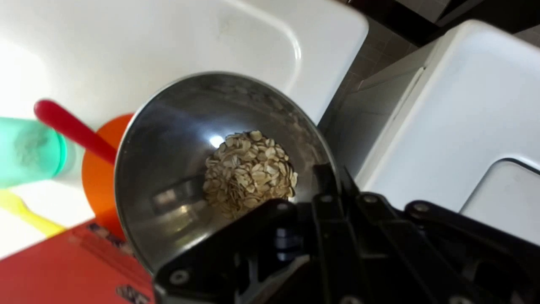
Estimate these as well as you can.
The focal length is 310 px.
**Question:** How far back from the lens is the spot at pixel (491, 169)? [centimeters]
**Answer:** 26.6

**Question:** yellow utensil visible?
**Answer:** Yes.

**Question:** Checking: how far is the silver bowl at pixel (168, 130) from my camera right now? [centimeters]
**Answer:** 19.3

**Question:** How much farther from the camera is the spot at pixel (21, 95) than the translucent cup at pixel (32, 152)? [centimeters]
**Answer:** 4.3

